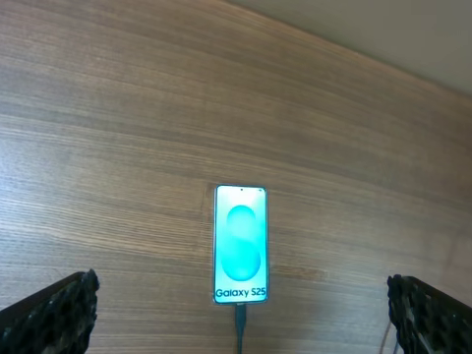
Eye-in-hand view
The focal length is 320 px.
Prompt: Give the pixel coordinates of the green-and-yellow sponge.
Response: This image doesn't seem to have a green-and-yellow sponge in it.

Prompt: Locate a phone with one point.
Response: 241,244

